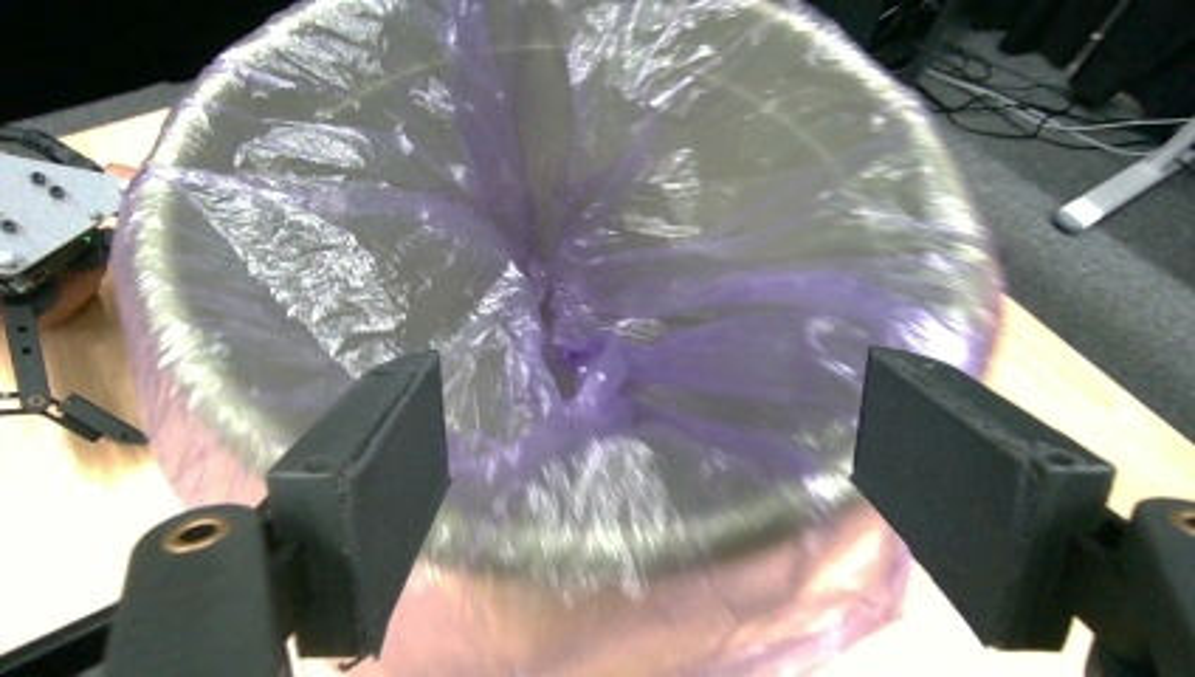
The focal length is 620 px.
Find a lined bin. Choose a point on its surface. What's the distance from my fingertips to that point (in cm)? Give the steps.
Where the fingertips would meet: pixel (644, 374), depth ≈ 11.2 cm
Lined bin: pixel (565, 283), depth ≈ 29.6 cm
Forward = object depth − fingertip depth = 29.6 − 11.2 = 18.4 cm
Right of the fingertips ≈ -2.4 cm
Down from the fingertips ≈ -3.3 cm
Straight-line distance = √(forward² + right² + down²) = √(18.4² + (-2.4)² + (-3.3)²) = 18.8 cm
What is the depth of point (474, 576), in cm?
11.3
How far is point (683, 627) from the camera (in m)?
0.12
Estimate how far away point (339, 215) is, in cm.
17.9
